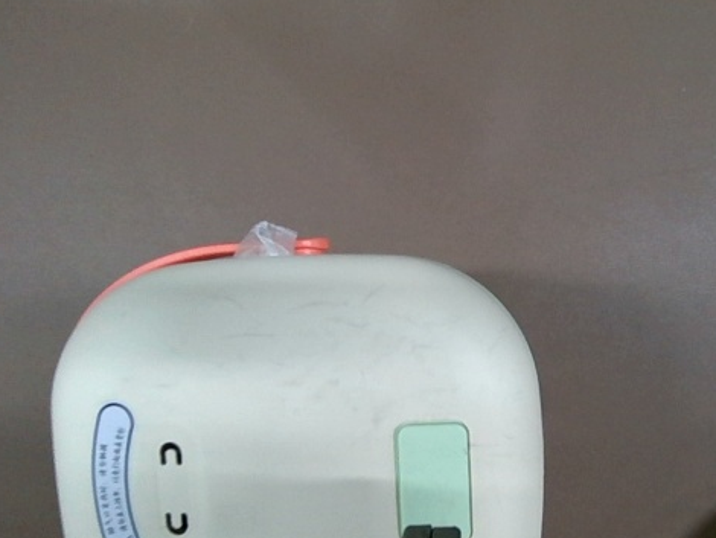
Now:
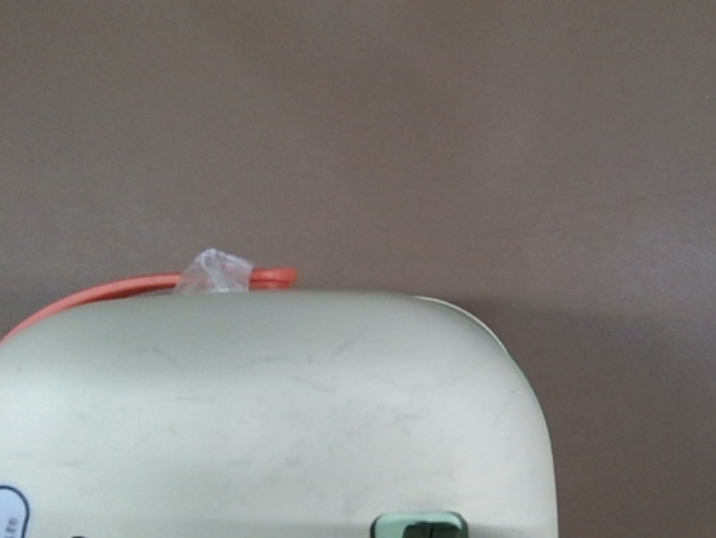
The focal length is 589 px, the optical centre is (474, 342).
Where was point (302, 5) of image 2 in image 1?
[324, 14]
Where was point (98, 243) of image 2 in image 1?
[149, 227]
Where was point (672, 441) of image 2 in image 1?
[656, 396]
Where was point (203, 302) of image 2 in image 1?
[259, 263]
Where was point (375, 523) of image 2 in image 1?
[397, 430]
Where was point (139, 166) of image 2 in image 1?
[184, 159]
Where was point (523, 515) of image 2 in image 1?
[513, 426]
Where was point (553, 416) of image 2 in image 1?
[550, 375]
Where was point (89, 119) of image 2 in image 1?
[140, 119]
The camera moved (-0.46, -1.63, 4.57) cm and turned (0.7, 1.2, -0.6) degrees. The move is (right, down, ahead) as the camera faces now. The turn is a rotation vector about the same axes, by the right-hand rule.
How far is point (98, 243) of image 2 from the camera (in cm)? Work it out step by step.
Match in image 1: (149, 227)
Lens distortion: small
With the camera's turn undone = (149, 227) rotated by (-0.7, -1.2, 0.6) degrees = (135, 230)
Parallax in x = 135 − 98 = 37 px
Pixels from centre = 135 − 474 = -339 px
Depth = (focal length × move right − pixels from centre × move ahead) / parallax = (589 × (-0.46) − (-339) × 4.57) / 37 = (-270.94 − (-1549.23)) / 37 = 1278.29 / 37 = 34.5 cm
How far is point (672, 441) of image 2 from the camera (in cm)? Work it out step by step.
Match in image 1: (656, 396)
Lens distortion: small
With the camera's turn undone = (656, 396) rotated by (-0.7, -1.2, 0.6) degrees = (642, 405)
Parallax in y = 405 − 441 = -36 px
Pixels from centre = 405 − 342 = 63 px
Depth = (focal length × move down − pixels from centre × move ahead) / parallax = (589 × (-1.63) − 63 × 4.57) / (-36) = (-960.07 − 287.91) / (-36) = -1247.98 / (-36) = 34.7 cm
